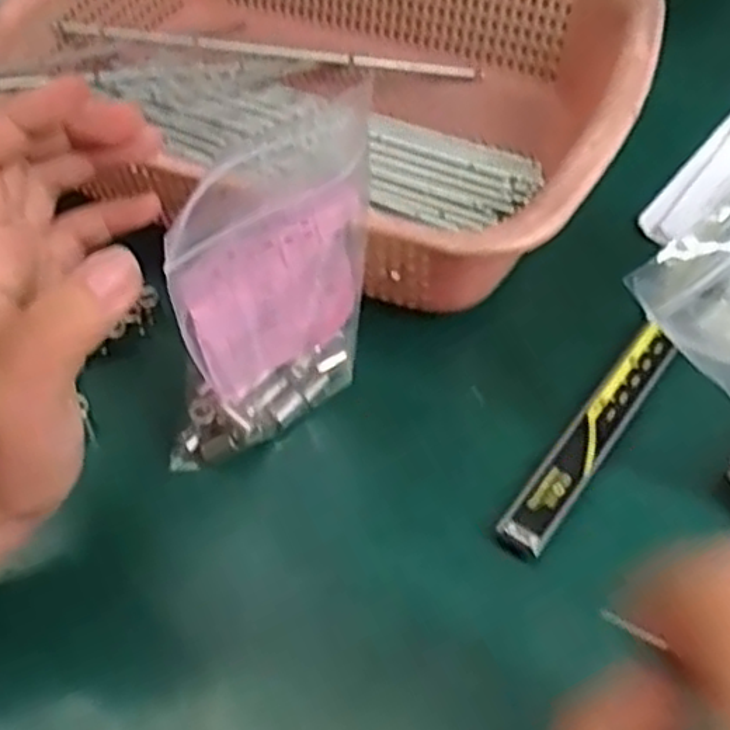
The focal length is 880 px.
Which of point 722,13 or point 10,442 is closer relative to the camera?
point 10,442

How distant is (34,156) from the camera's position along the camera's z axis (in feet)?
0.863

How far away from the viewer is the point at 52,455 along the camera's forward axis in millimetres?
236

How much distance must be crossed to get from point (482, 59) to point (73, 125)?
28.6 centimetres

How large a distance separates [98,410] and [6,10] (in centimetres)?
21.0

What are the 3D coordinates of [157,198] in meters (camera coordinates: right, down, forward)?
(-0.072, -0.058, 0.297)

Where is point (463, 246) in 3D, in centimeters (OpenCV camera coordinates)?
(3.5, -4.3, 32.0)

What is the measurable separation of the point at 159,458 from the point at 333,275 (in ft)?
0.337

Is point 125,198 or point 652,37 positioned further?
point 652,37

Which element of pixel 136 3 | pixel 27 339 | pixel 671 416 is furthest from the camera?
pixel 136 3

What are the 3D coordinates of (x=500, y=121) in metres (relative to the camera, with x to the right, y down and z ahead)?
(0.076, -0.137, 0.496)

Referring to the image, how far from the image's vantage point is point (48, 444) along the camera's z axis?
0.233 m

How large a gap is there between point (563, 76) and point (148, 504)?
30.8 centimetres

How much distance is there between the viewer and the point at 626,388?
364 millimetres

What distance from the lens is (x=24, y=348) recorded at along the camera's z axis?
0.221 meters

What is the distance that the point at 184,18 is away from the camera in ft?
1.682

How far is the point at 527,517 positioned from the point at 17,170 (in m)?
0.212

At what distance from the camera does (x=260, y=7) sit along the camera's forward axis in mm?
512

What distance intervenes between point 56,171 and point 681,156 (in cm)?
31.4

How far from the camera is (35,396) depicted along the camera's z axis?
8.87 inches

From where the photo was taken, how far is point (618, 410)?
35.8 centimetres

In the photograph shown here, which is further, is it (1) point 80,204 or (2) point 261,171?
(1) point 80,204

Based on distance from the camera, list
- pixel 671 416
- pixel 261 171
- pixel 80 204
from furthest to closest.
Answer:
1. pixel 671 416
2. pixel 80 204
3. pixel 261 171
